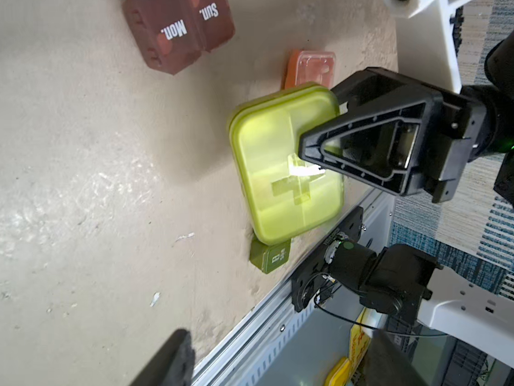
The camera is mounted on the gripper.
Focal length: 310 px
> What's the camera's distance to the yellow-green lid at [293, 192]? Report lengths in inches. Answer in JSON.
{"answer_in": 8.1}
